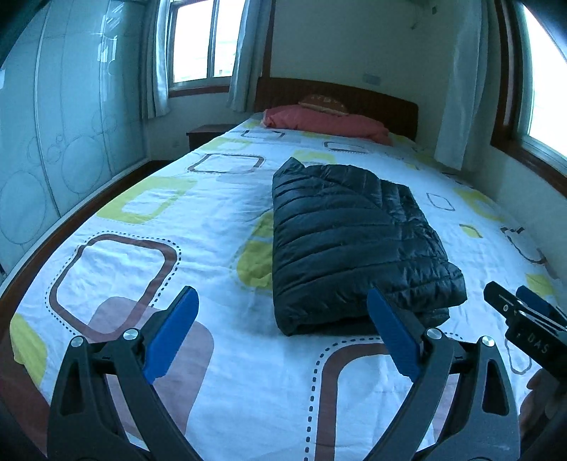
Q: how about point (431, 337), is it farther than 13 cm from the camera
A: No.
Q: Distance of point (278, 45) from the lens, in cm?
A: 145.2
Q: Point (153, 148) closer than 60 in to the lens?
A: No.
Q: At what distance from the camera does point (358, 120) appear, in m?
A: 1.313
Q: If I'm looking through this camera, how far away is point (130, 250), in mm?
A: 334
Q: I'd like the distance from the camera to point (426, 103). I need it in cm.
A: 139.4
